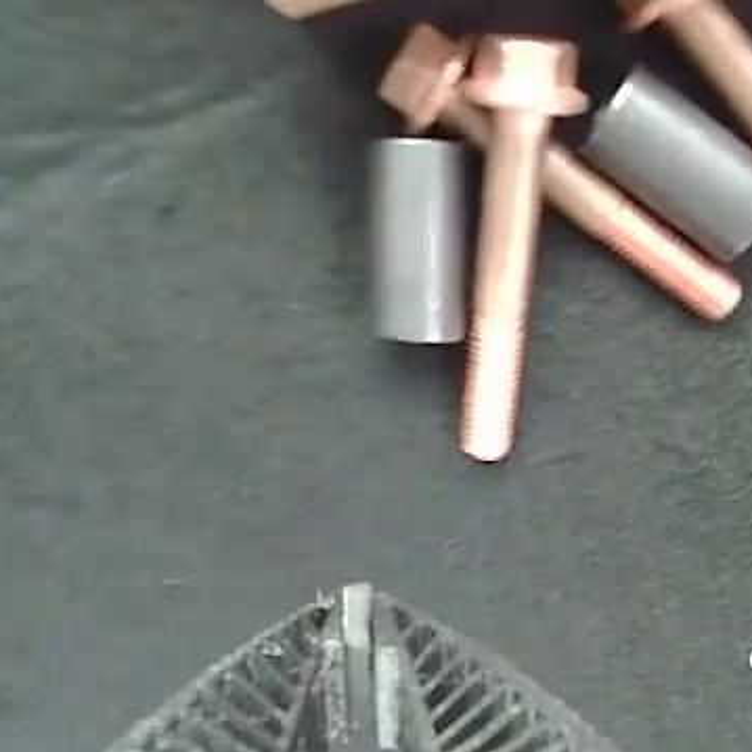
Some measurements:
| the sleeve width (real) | 1.8 centimetres |
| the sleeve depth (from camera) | 16.6 centimetres |
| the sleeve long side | 3.5 centimetres |
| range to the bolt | 16.8 centimetres |
